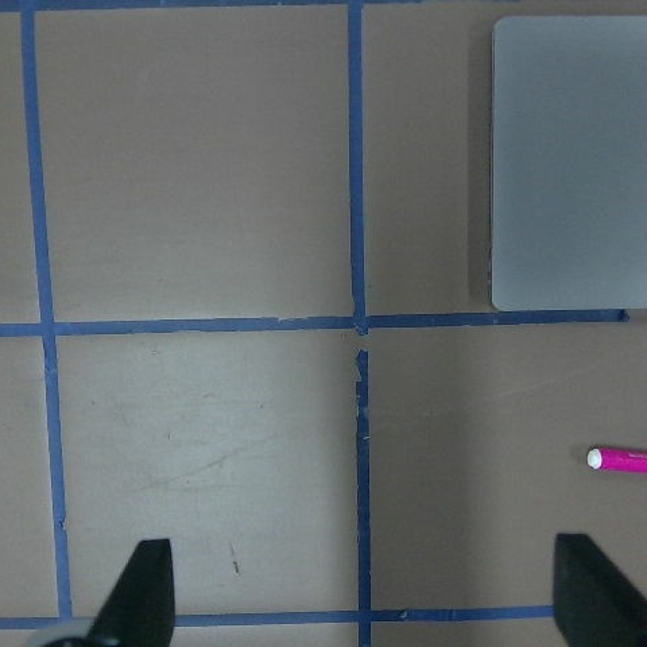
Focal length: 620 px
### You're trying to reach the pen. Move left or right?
right

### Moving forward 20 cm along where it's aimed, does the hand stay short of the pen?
yes

